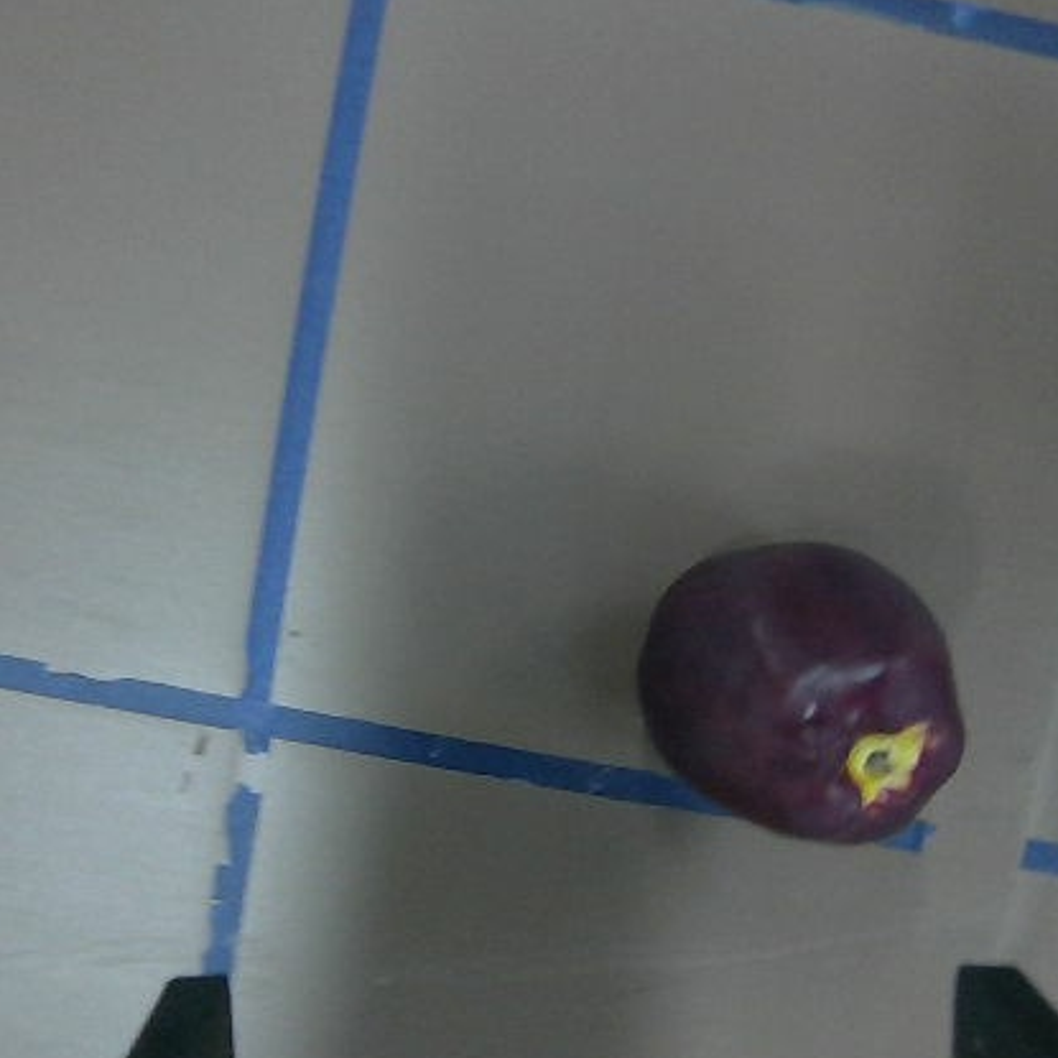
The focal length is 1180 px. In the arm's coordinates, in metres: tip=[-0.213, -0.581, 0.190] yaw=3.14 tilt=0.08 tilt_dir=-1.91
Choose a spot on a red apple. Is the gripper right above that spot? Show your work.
Red apple: at (796, 666)
Spot straight below the gripper: (524, 736)
Gap right in the image ≈ 0.063 m
Gap up in the image ≈ 0.028 m
Image right, in the arm's axes = (cos(yaw), sin(yaw)) = (cos(3.14), sin(3.14)) = (-1.000, 0.002)
Image up, in the arm's axes = (-sin(yaw), cos(yaw)) = (-0.002, -1.000)
Move = gap right × image right + gap up × image up = 0.063 × (-1.000, 0.002) + 0.028 × (-0.002, -1.000) = (-0.063, -0.028) m
New position = tip + move = (-0.213, -0.581) + (-0.063, -0.028) = (-0.276, -0.609) m
Length of the move = √((-0.063)² + (-0.028)²) = 0.069 m
Lined up (within 0.02 m)? 0.069 ≥ 0.02, so no
